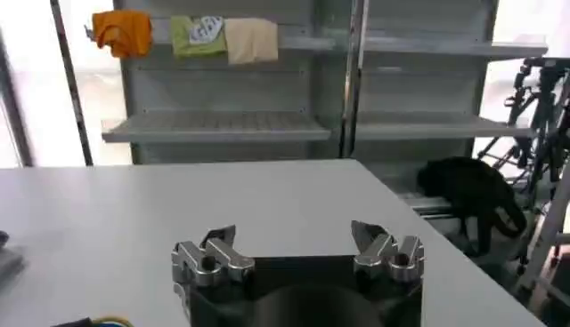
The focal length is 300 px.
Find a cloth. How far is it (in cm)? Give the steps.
Pixel: (121, 27)
Endpoints: (94, 33), (150, 33)
Span in the image = 150 - 94 = 56 px
Physical span ~ 18.5 cm
Distance from the camera = focal length * physical span / span in the image = 300 * 18.5 / 56 = 99.1 cm
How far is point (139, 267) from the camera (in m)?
0.338
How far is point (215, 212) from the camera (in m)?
0.465
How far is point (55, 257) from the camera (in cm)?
35.2
